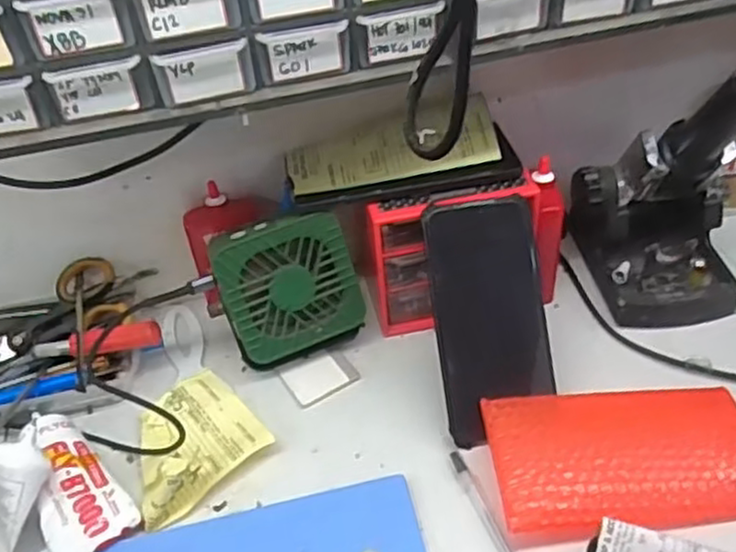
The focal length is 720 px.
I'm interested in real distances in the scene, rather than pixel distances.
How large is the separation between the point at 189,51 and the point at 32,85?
0.083 meters

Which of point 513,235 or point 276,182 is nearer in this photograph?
point 513,235

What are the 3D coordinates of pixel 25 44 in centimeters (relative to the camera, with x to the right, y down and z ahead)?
(-17.2, -11.6, 36.3)

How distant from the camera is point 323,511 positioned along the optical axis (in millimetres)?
469

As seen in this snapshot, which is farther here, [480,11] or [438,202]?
[438,202]

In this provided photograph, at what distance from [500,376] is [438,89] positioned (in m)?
0.225

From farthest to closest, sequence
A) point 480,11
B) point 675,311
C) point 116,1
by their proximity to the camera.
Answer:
point 675,311, point 480,11, point 116,1

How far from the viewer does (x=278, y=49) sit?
39.6 centimetres

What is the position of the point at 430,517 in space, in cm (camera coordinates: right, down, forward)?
(4.0, 15.5, 46.3)

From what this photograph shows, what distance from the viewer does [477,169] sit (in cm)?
53.1

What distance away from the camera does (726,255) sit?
629 millimetres

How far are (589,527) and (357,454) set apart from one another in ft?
0.523

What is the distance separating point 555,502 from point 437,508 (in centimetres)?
7.5

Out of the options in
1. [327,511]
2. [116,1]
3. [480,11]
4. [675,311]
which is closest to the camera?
[116,1]

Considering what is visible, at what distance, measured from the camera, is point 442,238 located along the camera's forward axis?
0.506 metres

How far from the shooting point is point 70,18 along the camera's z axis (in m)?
0.361

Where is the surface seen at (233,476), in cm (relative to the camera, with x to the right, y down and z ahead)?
(-9.3, 13.7, 49.5)

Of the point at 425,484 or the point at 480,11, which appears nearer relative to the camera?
the point at 480,11

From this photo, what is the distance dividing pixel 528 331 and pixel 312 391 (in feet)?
0.548

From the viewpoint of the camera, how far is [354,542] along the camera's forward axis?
17.58 inches

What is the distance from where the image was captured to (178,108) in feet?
1.309

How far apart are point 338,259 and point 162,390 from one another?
16.8 cm

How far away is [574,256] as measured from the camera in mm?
645
